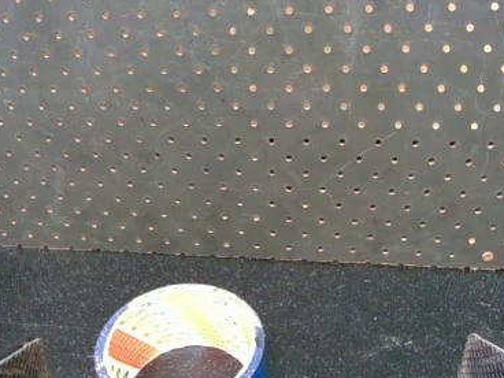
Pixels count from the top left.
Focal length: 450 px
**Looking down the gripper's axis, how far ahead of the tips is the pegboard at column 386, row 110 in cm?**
Around 23.1 centimeters forward.

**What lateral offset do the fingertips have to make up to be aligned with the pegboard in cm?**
8.6 centimeters to the right.

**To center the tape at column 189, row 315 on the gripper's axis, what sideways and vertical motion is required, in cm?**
Go 4.4 centimeters to the left and 12.0 centimeters down.

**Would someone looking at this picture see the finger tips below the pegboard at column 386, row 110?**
Yes.

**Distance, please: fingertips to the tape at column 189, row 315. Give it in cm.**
19.1 centimeters, roughly.

